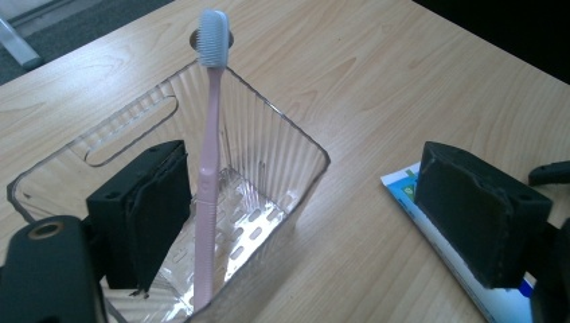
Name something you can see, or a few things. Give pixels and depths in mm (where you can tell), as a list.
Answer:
- pink toothbrush (209, 167): 168 mm
- clear ribbed plastic holder (282, 154)

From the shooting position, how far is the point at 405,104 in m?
0.304

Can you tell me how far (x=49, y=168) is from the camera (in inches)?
4.92

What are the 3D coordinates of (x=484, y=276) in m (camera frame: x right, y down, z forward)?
(0.052, 0.030, 0.075)

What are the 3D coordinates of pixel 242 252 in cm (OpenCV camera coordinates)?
(-3.2, 6.9, 22.1)

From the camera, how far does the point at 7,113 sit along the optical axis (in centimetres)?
26.6

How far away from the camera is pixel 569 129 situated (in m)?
0.304

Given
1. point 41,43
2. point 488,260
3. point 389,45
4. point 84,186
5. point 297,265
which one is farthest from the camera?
point 41,43

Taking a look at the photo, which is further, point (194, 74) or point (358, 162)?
point (358, 162)

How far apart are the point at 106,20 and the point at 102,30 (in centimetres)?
5.8

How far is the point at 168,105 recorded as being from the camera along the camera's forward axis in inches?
6.23

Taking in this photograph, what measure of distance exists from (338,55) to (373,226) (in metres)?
0.197

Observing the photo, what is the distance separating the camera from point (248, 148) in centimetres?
20.7

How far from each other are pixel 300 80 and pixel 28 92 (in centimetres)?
26.5

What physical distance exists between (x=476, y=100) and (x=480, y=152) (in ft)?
0.226

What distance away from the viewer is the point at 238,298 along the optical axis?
208 millimetres

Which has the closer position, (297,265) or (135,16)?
(297,265)

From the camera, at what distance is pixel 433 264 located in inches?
8.98
